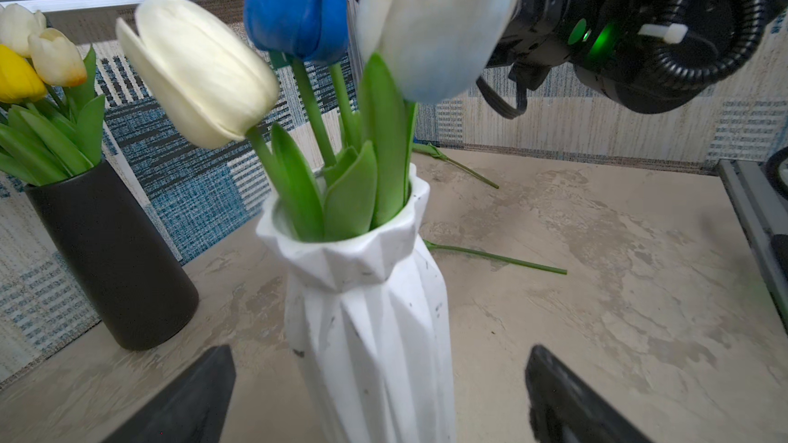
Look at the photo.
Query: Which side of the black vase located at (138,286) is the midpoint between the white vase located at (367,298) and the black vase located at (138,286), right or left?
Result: Right.
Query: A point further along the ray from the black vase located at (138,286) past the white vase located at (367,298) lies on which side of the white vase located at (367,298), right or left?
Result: Right.
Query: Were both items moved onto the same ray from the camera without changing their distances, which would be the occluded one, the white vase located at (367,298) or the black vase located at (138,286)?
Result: The black vase.
